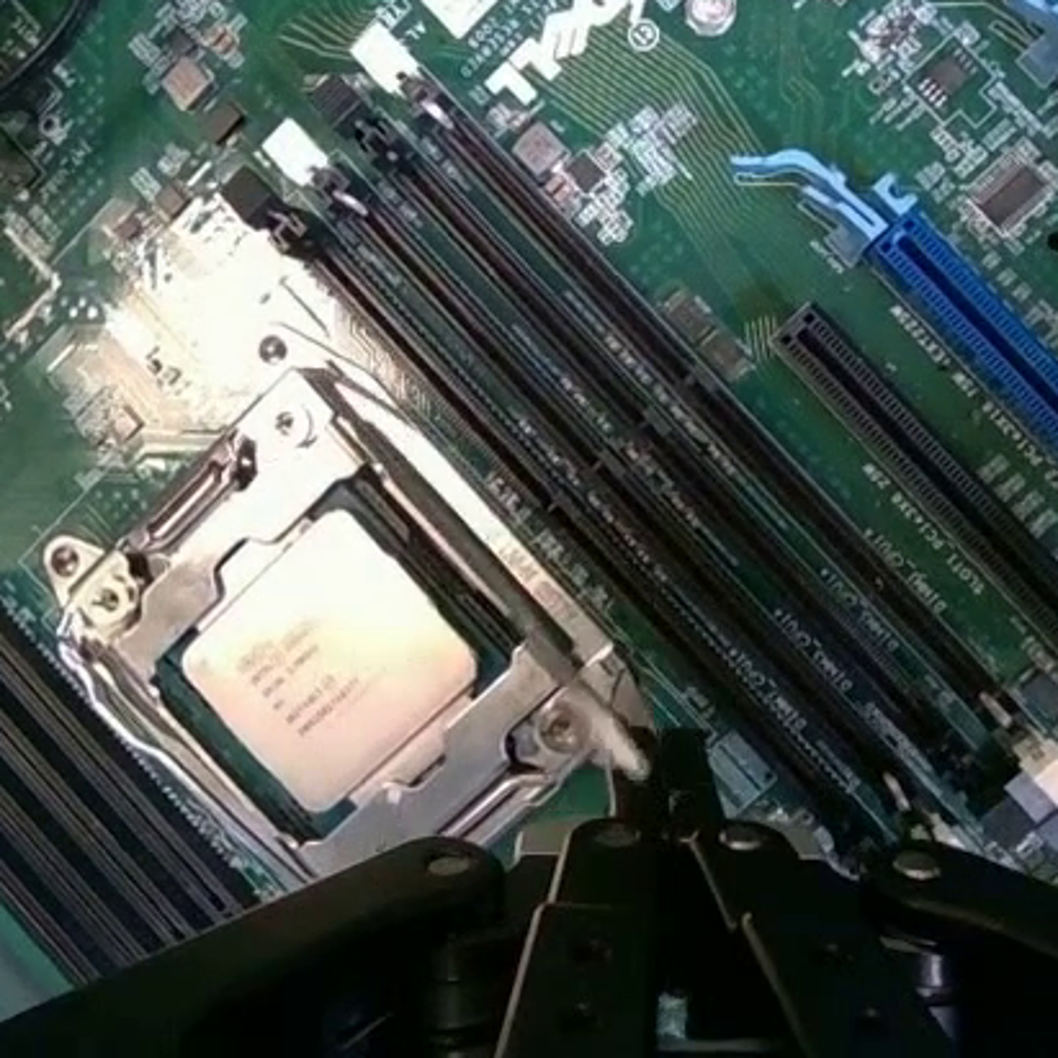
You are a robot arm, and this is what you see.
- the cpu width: 4 cm
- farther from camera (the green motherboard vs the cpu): The cpu
